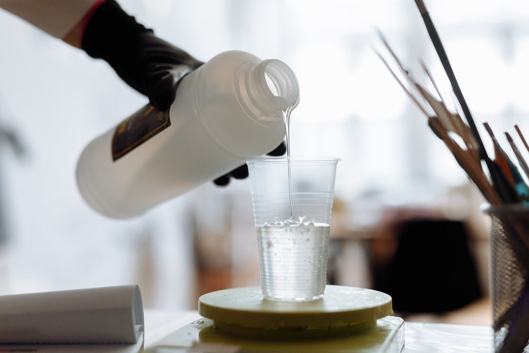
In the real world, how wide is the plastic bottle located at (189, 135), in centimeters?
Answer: 7.0
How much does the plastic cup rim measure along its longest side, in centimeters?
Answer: 6.8
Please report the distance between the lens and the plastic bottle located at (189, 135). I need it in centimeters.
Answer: 63.6
